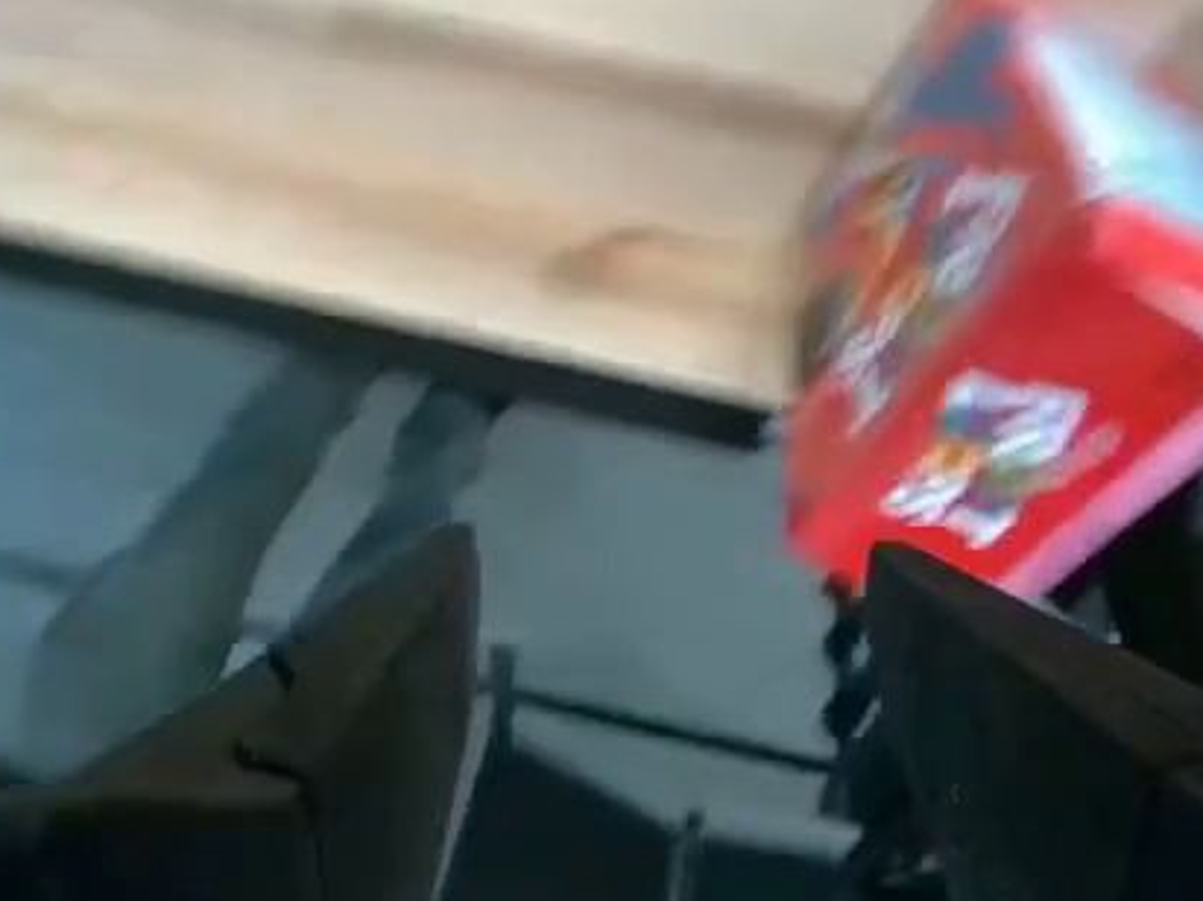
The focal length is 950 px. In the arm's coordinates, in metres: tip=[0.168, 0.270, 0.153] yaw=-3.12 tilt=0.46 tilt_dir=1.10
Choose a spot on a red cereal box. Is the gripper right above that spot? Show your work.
Red cereal box: at (1040, 291)
Going straight down, the gripper lands at: (789, 40)
Gap right in the image ≈ 0.038 m
Gap up in the image ≈ 0.017 m, ignoring height (the point only appears below the landing spot because of the viewpoint)
Image right, in the arm's axes = (cos(yaw), sin(yaw)) = (cos(-3.12), sin(-3.12)) = (-1.000, -0.022)
Image up, in the arm's axes = (-sin(yaw), cos(yaw)) = (0.022, -1.000)
Move = gap right × image right + gap up × image up = 0.038 × (-1.000, -0.022) + 0.017 × (0.022, -1.000) = (-0.038, -0.018) m
New position = tip + move = (0.168, 0.270) + (-0.038, -0.018) = (0.130, 0.252) m
Distance to move = √((-0.038)² + (-0.018)²) = 0.042 m
Lined up (within 0.02 m)? 0.042 ≥ 0.02, so no
